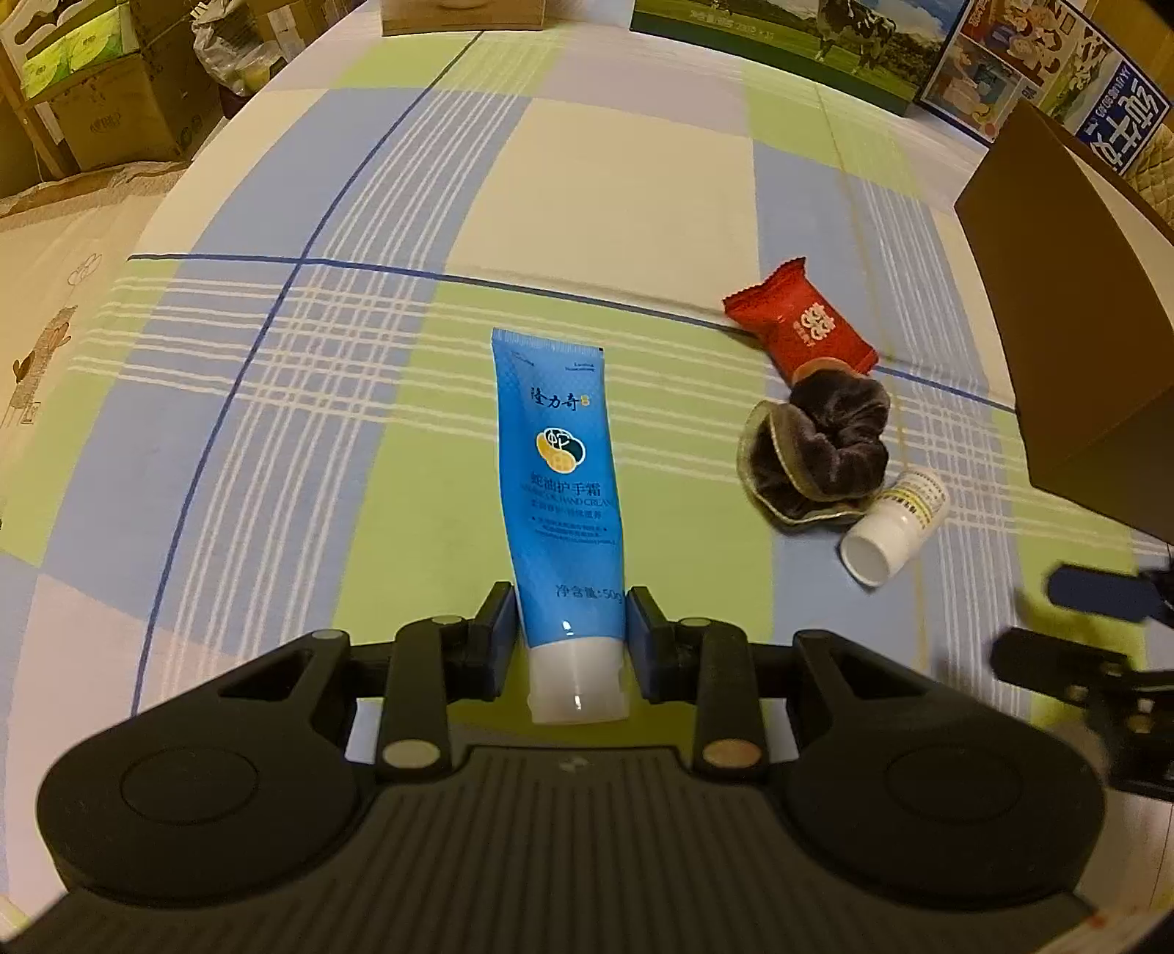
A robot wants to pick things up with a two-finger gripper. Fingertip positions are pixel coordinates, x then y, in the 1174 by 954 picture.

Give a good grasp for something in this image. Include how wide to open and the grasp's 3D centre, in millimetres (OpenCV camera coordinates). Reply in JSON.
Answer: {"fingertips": [[754, 398], [896, 575]], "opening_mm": 90, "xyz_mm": [96, 7, 194]}

